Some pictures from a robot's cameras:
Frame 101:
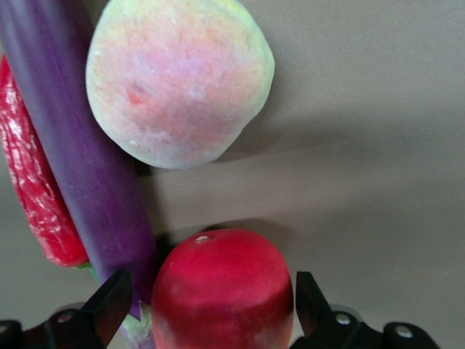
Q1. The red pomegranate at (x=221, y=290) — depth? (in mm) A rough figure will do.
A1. 126 millimetres

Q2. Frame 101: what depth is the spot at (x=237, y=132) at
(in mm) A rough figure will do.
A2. 116 millimetres

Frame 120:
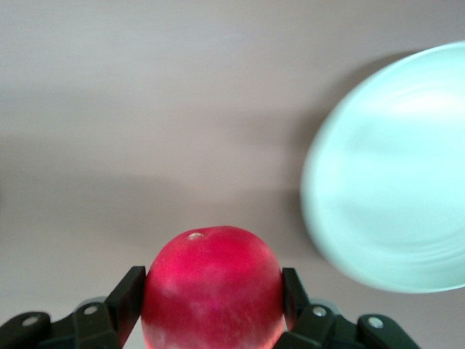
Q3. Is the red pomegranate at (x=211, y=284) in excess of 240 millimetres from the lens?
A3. nope

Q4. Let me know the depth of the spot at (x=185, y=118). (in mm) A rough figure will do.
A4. 261 millimetres

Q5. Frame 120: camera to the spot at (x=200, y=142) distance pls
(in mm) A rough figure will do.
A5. 266 millimetres

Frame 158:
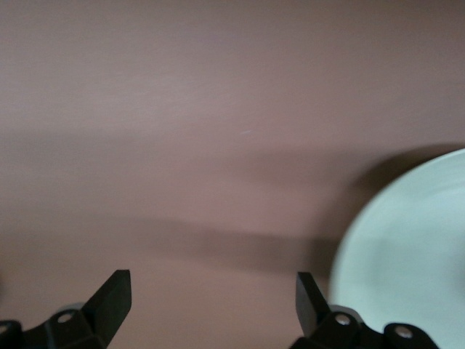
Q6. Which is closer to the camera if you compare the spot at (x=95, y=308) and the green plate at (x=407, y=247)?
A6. the spot at (x=95, y=308)

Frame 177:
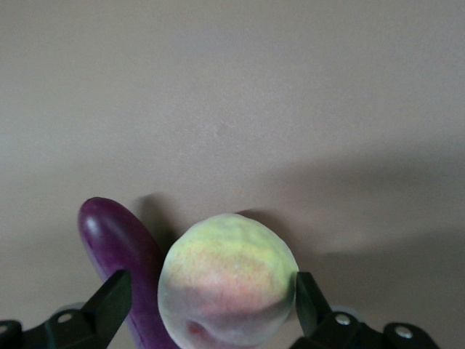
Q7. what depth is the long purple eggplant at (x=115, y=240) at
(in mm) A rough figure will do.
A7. 162 millimetres

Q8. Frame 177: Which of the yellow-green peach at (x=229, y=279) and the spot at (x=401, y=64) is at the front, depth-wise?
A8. the yellow-green peach at (x=229, y=279)

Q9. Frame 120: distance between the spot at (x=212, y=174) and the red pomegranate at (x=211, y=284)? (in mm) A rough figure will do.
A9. 158 millimetres

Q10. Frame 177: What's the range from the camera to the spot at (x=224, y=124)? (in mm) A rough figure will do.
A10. 189 millimetres

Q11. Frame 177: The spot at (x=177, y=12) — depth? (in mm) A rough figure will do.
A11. 193 millimetres

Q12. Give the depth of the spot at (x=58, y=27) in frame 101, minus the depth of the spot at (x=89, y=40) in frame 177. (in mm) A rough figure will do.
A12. -97 millimetres

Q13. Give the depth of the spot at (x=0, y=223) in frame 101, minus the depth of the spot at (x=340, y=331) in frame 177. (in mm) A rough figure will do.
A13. 97 millimetres

